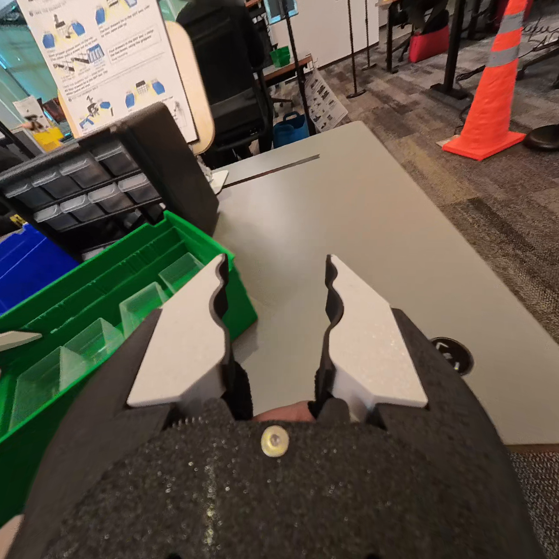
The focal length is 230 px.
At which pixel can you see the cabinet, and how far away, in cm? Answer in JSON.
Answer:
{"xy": [181, 169], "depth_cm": 40.5}

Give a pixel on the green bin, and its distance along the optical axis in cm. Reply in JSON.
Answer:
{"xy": [239, 305], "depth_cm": 25.6}

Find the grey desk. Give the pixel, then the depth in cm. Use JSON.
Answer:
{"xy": [348, 217], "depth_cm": 37.4}

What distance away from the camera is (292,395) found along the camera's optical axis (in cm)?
21.9

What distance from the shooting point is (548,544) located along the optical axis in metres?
0.486

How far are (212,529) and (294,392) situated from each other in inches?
7.66

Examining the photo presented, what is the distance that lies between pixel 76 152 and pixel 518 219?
150.3 cm

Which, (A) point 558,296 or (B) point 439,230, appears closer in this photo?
(B) point 439,230

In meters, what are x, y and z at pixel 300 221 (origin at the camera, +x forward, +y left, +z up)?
(0.411, -0.036, 0.102)

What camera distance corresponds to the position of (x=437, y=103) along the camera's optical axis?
2.120 meters

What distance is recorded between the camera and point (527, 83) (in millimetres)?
1835

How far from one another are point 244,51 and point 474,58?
2.907 m

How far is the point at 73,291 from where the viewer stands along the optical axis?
0.320 meters

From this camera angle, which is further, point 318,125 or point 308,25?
point 308,25

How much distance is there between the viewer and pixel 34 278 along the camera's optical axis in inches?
16.97

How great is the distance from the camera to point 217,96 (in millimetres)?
1573

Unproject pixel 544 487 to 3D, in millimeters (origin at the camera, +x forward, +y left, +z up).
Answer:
(535, -604, -475)

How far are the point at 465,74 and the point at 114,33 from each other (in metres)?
3.234

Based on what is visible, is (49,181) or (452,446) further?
(49,181)

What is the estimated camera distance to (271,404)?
0.719 feet
